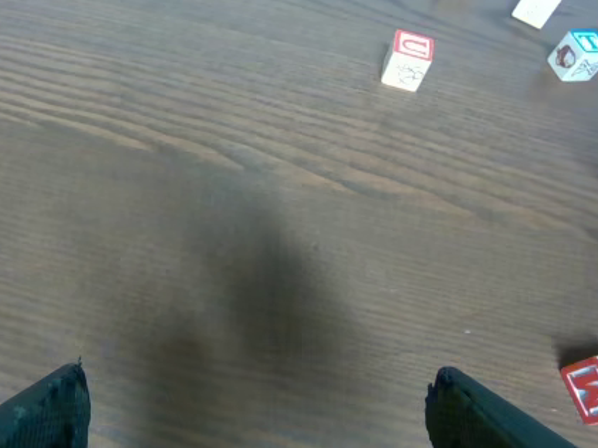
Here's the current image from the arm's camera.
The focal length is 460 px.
Along the camera's viewing axis, the small cream wooden block @ (x=408, y=58) is 34.5 centimetres out.
Depth-wise, along the approach, the white block @ (x=583, y=51) lies in front of the fingers by 33.4 centimetres.
In the gripper's frame, the white block @ (x=583, y=51)'s up/down displacement from the approach line is 3.6 centimetres up.
